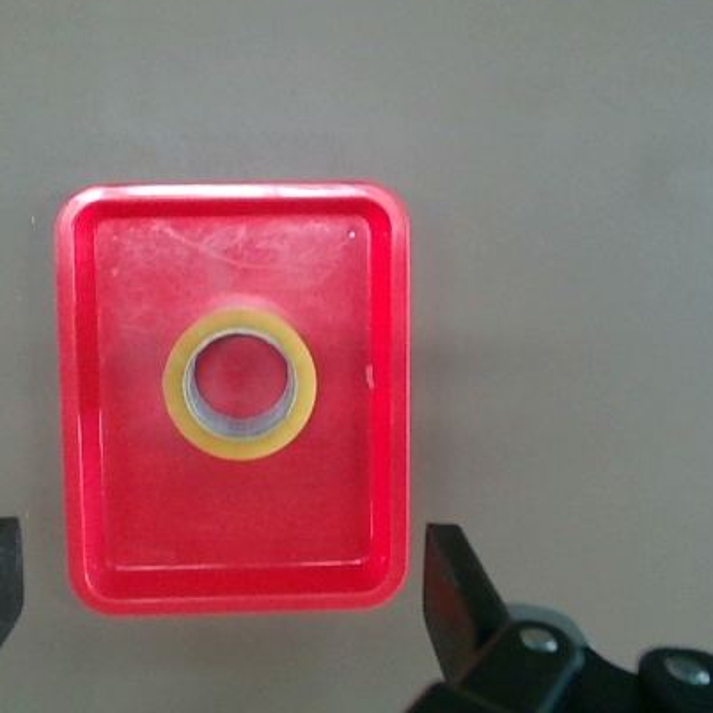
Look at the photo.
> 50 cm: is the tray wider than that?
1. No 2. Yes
1
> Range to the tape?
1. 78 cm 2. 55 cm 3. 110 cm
2
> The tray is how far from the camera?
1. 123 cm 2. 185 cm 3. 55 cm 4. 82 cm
3
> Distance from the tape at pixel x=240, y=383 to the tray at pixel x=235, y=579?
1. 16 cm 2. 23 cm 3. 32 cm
1
